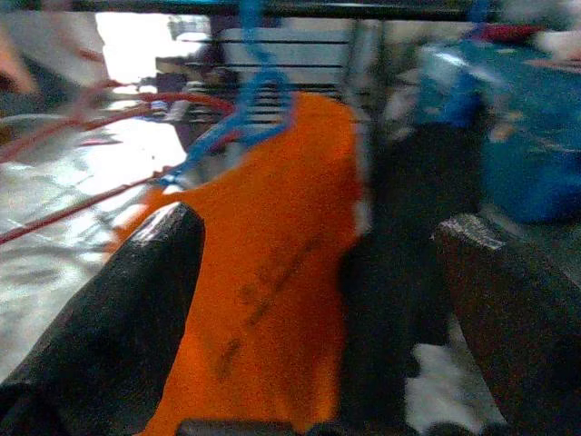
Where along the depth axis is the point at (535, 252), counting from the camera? ~7.7 centimeters
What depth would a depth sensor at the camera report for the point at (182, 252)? ~8.4 centimeters
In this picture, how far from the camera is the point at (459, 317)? ~9.4 centimeters
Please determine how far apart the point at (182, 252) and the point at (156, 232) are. ~0.7 centimeters
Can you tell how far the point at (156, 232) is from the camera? ~8.2 centimeters
